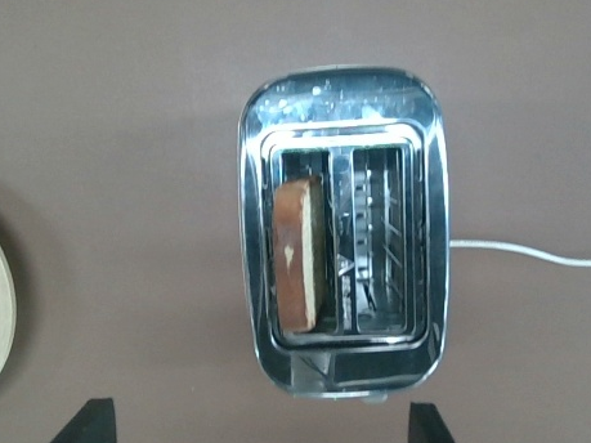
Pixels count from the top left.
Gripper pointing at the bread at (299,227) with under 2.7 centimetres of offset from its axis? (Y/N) N
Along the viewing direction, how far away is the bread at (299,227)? It's roughly 31.7 centimetres from the lens.
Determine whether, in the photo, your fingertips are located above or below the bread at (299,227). The fingertips appear below the bread at (299,227) in the photo.
